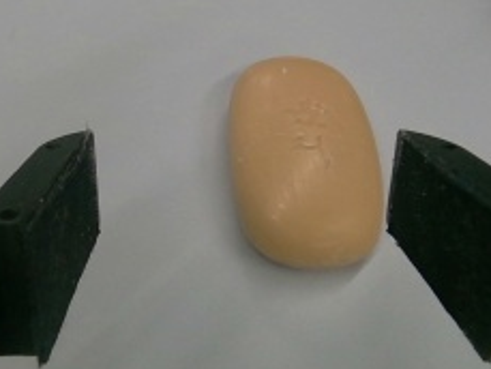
> How wide must the gripper open to fit around the soap bar? A rough figure will do. Answer in a sentence.
Measured across, the soap bar comes to 0.06 m.
> Range to the soap bar? A rough figure will do. Answer in a sentence.
The soap bar sits 0.17 m from the camera.
